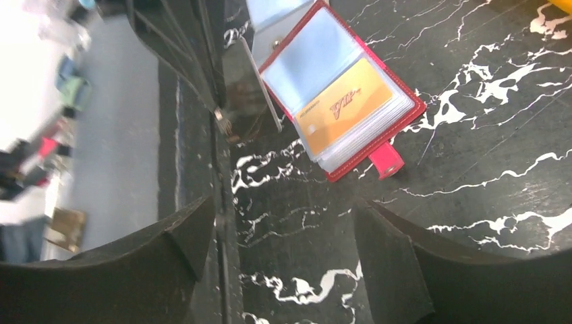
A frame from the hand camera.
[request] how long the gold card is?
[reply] It's 3 inches long.
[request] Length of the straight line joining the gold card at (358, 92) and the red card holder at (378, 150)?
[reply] They're about 2 inches apart.
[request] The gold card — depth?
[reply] It's roughly 10 inches from the lens.
